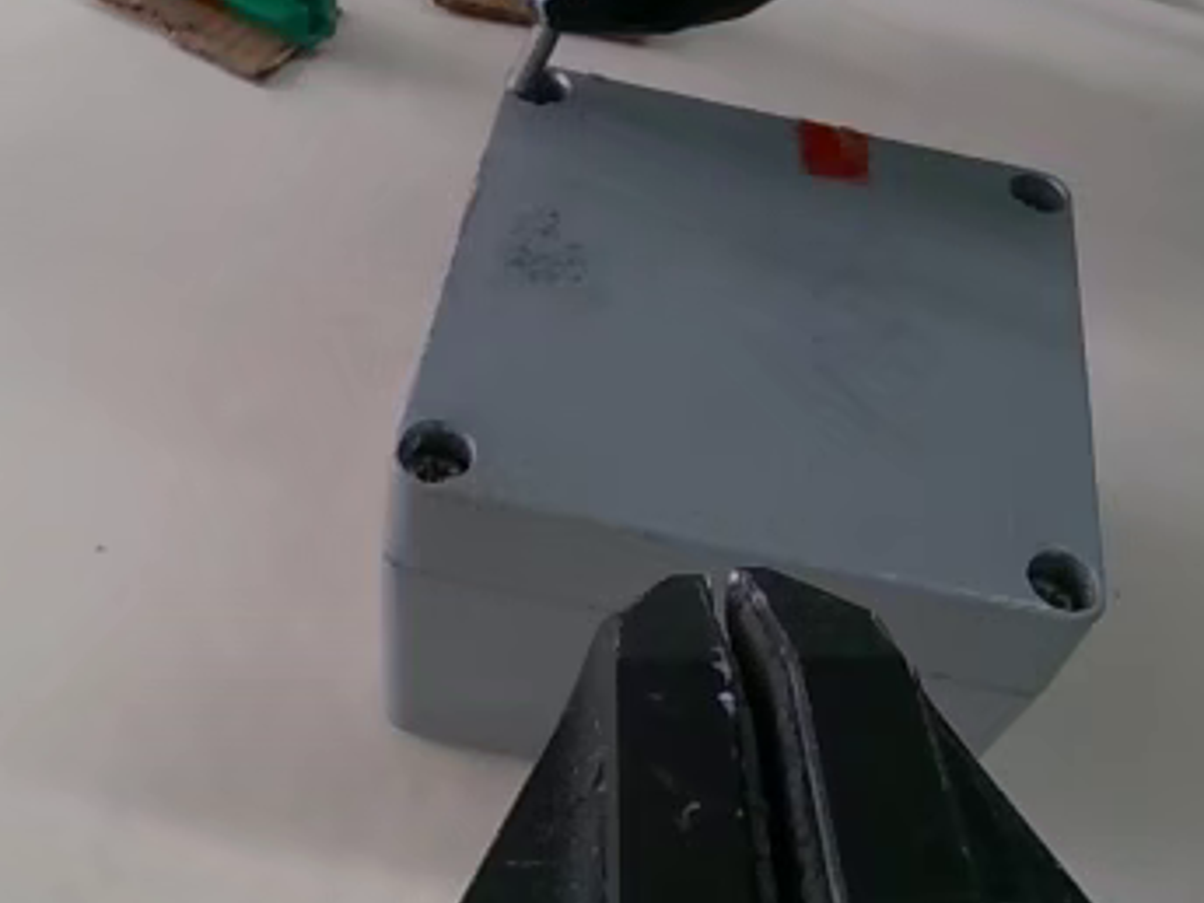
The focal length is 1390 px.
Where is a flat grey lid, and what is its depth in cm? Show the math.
Position in the image: (768, 376)
Opposite edges: (448, 278), (1088, 399)
Apparent size = sqrt((1088 - 448)^2 + (399 - 278)^2) = 651 px
Actual size: about 7.5 cm
Distance = focal length * actual size / apparent size = 1390 * 7.5 / 651 = 16.0 cm
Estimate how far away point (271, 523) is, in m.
0.201
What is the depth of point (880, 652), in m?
0.079
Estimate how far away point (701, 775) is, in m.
0.069
